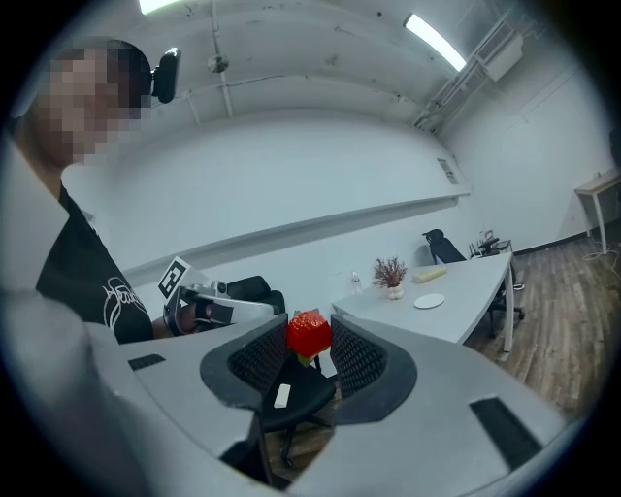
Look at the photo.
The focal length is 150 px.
Question: the depth at the spot at (439, 179)?
[1] 291 centimetres [2] 170 centimetres [3] 497 centimetres
Answer: [2]

Question: the depth at the plate at (429, 303)?
[1] 56 centimetres [2] 32 centimetres [3] 19 centimetres
Answer: [1]

Question: the depth at the red strawberry at (309, 334)?
[1] 10 centimetres [2] 16 centimetres [3] 6 centimetres
Answer: [1]

Question: the depth at the spot at (261, 279)?
[1] 427 centimetres [2] 107 centimetres [3] 269 centimetres [4] 170 centimetres
Answer: [2]

Question: the depth at the spot at (397, 166)?
[1] 51 centimetres [2] 73 centimetres [3] 153 centimetres [4] 106 centimetres
Answer: [3]

